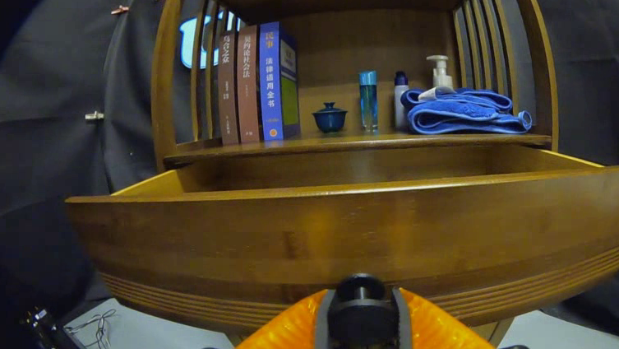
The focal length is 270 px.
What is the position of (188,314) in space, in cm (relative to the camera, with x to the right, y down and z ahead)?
(-9.8, 11.6, 16.1)

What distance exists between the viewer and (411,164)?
0.393m

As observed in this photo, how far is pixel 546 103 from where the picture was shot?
9.29 inches

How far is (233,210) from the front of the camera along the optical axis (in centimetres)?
14.1

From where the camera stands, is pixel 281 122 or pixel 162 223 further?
pixel 281 122

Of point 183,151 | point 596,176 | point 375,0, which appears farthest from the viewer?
point 375,0

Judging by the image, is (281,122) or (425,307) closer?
(425,307)

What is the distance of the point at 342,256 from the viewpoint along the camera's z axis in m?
0.136

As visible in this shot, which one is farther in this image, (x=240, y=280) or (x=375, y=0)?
(x=375, y=0)

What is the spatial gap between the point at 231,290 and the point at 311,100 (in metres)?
0.558

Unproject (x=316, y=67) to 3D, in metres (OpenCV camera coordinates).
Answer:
(0.007, -0.294, 0.605)

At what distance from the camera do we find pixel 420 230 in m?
0.127

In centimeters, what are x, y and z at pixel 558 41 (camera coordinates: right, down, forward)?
(77.8, -54.1, 48.4)

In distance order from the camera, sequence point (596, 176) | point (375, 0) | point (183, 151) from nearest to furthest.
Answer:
point (596, 176) → point (183, 151) → point (375, 0)

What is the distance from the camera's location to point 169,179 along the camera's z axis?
324mm

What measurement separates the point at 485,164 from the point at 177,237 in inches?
17.08

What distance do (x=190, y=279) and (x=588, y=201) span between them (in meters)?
0.276

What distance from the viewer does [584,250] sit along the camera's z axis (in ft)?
0.354

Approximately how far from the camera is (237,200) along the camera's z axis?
5.48 inches

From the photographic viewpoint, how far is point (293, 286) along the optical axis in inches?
5.68

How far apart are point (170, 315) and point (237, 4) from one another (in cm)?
63.2

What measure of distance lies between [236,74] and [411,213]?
47.0 cm
